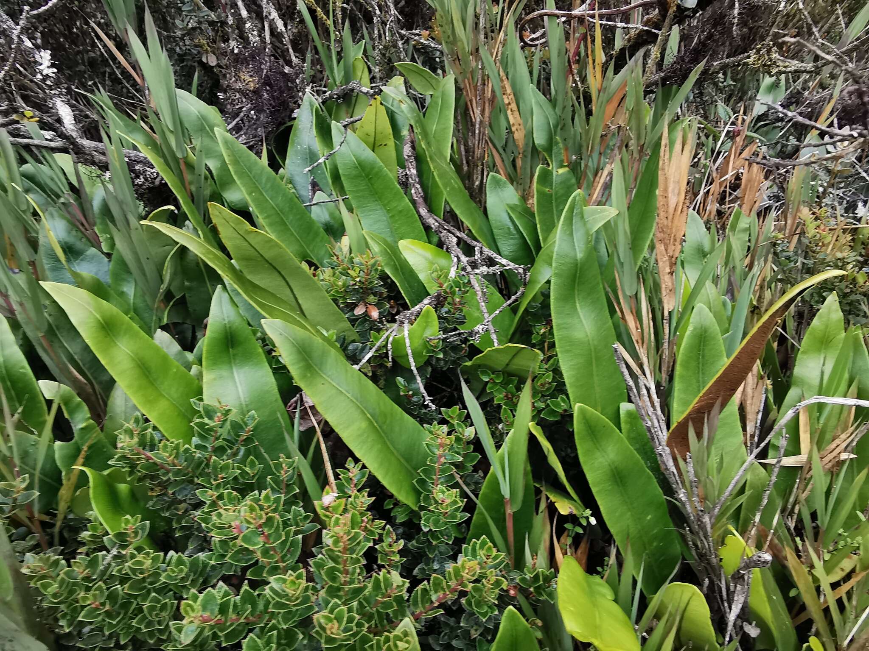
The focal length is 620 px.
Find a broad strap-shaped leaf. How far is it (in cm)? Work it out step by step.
Pixel: (584, 318)
Edges: (570, 198), (612, 422)
Apparent size = sqrt((612 - 570)^2 + (422 - 198)^2) = 228 px
Actual size: about 22.0 cm
Depth = focal length * actual size / apparent size = 620 * 22.0 / 228 = 59.8 cm
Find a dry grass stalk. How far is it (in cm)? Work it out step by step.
Pixel: (672, 221)
Edges: (663, 374), (680, 129)
Apparent size = sqrt((680 - 663)^2 + (374 - 129)^2) = 246 px
Actual size: about 24.8 cm
Depth = focal length * actual size / apparent size = 620 * 24.8 / 246 = 62.5 cm
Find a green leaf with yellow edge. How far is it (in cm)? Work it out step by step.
Pixel: (354, 409)
Edges: (269, 318), (419, 499)
Apparent size = sqrt((419 - 269)^2 + (499 - 318)^2) = 235 px
Actual size: about 20.6 cm
Depth = focal length * actual size / apparent size = 620 * 20.6 / 235 = 54.3 cm
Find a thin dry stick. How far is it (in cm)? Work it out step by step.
Pixel: (460, 257)
Edges: (404, 142), (496, 344)
Apparent size = sqrt((496 - 404)^2 + (344 - 142)^2) = 222 px
Actual size: about 25.2 cm
Depth = focal length * actual size / apparent size = 620 * 25.2 / 222 = 70.4 cm
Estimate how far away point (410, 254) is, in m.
0.702
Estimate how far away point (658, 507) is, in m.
0.528
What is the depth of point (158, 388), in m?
0.584
